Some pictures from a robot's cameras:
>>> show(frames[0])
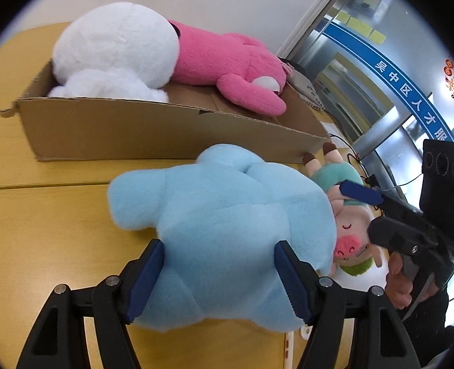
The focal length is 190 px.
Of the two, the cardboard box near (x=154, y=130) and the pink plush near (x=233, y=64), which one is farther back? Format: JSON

{"value": "pink plush"}

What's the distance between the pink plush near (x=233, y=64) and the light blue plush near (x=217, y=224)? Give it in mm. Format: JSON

{"value_mm": 295}

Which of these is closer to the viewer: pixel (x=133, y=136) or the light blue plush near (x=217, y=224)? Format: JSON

{"value": "light blue plush near (x=217, y=224)"}

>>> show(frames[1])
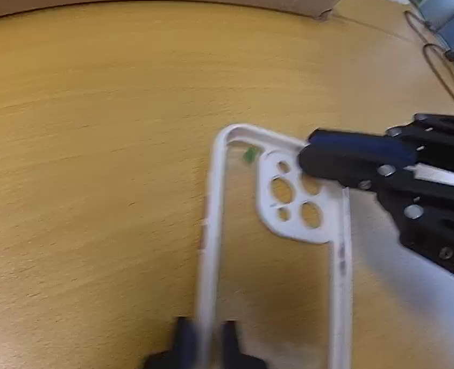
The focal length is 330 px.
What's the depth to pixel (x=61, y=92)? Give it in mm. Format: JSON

{"value_mm": 146}

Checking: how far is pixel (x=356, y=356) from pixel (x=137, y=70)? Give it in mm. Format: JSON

{"value_mm": 190}

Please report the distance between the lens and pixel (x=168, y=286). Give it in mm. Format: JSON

{"value_mm": 125}

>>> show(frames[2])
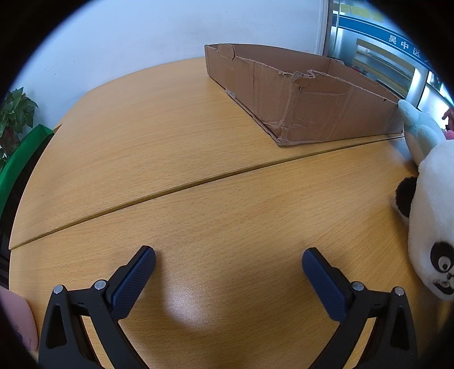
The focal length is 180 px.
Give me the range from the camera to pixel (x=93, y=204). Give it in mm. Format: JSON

{"value_mm": 147}

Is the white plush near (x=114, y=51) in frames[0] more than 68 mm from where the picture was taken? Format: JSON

{"value": true}

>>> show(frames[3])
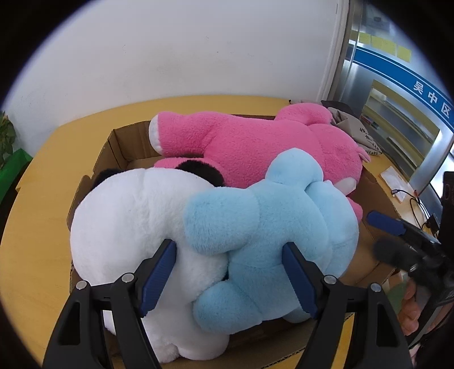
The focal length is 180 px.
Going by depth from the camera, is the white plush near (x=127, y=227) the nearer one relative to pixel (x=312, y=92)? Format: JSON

{"value": true}

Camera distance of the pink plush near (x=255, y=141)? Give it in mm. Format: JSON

{"value_mm": 218}

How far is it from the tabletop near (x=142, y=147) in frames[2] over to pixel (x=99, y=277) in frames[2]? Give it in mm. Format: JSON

{"value_mm": 159}

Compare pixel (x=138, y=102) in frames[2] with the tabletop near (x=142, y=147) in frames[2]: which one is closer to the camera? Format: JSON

{"value": "tabletop near (x=142, y=147) in frames[2]"}

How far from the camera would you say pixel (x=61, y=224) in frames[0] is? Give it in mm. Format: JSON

{"value_mm": 115}

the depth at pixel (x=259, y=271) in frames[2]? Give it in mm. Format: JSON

{"value_mm": 117}

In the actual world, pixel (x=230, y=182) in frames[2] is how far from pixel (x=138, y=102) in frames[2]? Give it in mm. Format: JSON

{"value_mm": 298}

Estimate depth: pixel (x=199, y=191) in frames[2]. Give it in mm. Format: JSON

{"value_mm": 158}

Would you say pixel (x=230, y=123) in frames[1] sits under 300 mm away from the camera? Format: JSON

{"value": true}

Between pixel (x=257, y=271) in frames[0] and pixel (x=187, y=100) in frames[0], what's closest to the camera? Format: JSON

{"value": "pixel (x=257, y=271) in frames[0]"}

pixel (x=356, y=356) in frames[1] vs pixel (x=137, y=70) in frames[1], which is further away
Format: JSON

{"value": "pixel (x=137, y=70) in frames[1]"}

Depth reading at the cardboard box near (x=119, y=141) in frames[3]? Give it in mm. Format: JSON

{"value_mm": 258}

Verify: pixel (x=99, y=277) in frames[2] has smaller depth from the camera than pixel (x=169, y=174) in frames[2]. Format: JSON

{"value": true}

